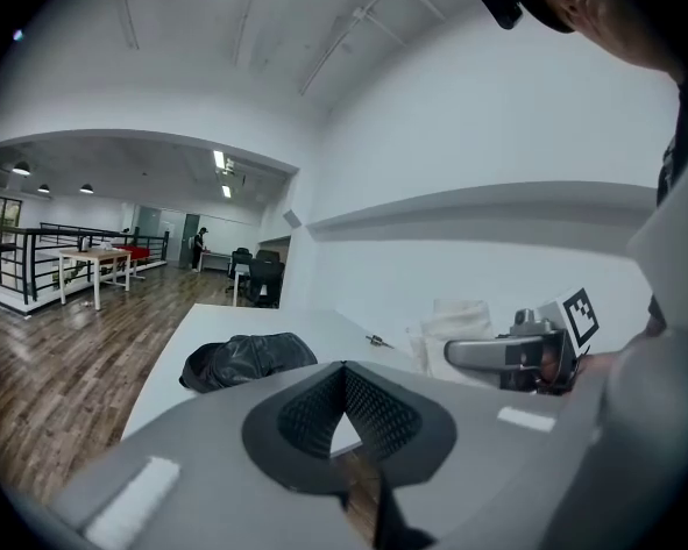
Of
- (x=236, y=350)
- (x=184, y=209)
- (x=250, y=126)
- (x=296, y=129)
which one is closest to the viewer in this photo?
(x=236, y=350)

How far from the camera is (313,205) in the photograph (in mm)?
1711

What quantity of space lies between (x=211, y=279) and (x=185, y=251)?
5.013ft

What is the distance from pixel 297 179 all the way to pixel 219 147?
92.5 centimetres

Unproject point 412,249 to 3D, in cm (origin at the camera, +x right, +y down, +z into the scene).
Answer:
(35.9, -13.5, 88.1)

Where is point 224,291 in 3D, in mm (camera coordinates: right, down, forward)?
(-2810, 374, 3652)

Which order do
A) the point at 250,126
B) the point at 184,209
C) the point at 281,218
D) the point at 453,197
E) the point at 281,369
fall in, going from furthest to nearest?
1. the point at 184,209
2. the point at 281,218
3. the point at 250,126
4. the point at 453,197
5. the point at 281,369

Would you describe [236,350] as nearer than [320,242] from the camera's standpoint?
Yes

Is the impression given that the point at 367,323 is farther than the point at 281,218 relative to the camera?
No

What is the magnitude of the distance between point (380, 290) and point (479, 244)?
58.6cm

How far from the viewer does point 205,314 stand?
2.487 ft

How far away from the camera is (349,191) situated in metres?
1.174

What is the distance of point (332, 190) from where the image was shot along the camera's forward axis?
4.608 feet

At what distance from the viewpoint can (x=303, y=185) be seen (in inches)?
70.65

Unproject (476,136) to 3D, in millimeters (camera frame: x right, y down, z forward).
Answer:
(494, -521, 464)

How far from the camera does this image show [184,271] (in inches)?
174.48

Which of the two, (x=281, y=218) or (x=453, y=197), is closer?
(x=453, y=197)

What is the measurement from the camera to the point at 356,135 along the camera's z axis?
1.210 meters

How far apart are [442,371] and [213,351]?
2.016 ft

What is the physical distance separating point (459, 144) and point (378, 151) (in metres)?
0.554

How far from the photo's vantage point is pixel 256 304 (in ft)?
8.040

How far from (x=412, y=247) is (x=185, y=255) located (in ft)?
21.631

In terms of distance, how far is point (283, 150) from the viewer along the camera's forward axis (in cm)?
164.6
